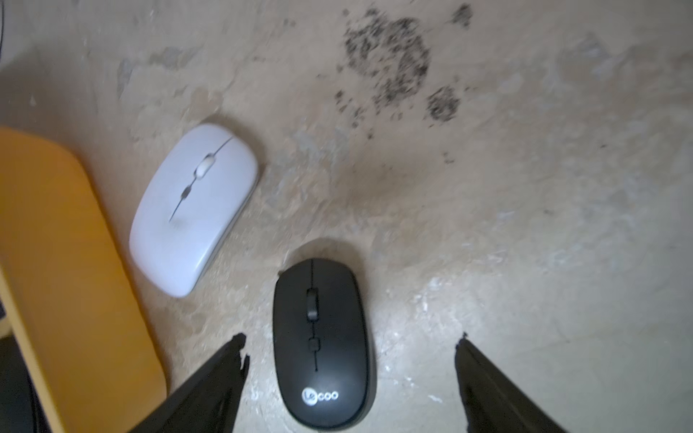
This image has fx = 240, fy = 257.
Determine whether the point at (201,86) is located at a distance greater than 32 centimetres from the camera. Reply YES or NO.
NO

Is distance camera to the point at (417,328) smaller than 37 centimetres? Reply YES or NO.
YES

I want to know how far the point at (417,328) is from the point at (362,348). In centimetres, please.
4.1 centimetres

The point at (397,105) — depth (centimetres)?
15.1 centimetres

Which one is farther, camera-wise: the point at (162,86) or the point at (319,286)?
the point at (162,86)

